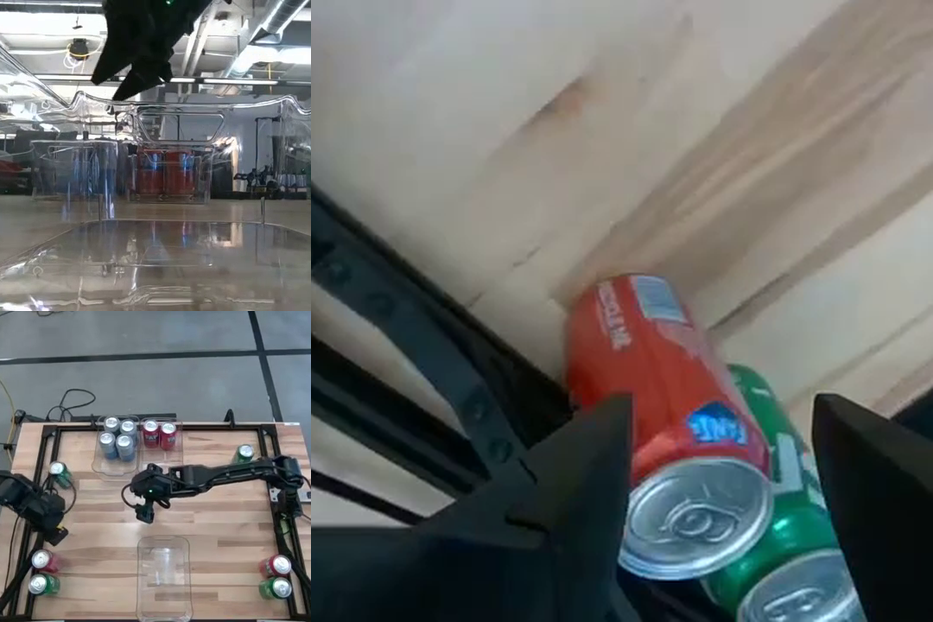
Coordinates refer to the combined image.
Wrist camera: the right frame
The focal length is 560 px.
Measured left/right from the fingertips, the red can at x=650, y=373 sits 1.7 cm to the left.
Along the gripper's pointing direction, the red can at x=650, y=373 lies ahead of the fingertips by 8.0 cm.
